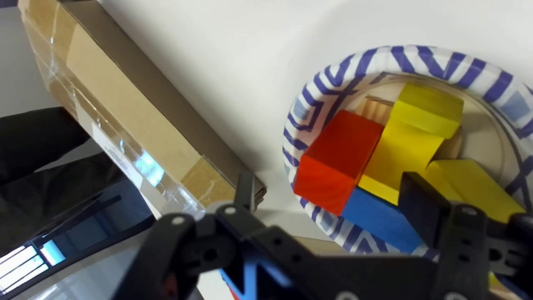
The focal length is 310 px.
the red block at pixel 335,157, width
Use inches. 1.2
